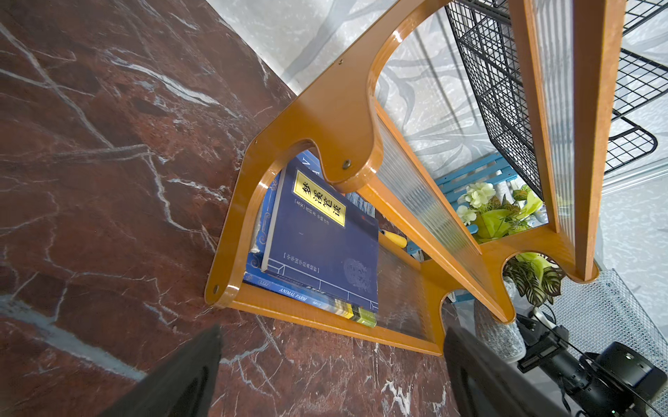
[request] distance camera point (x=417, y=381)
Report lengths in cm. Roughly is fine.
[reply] About 41 cm
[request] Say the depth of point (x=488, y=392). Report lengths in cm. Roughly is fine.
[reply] About 7 cm
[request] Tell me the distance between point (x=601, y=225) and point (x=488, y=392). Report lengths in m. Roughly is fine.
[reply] About 0.95 m
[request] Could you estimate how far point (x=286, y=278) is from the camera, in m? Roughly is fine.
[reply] About 0.22 m
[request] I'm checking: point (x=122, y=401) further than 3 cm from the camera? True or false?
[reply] True
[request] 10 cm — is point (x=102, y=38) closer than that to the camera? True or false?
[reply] False
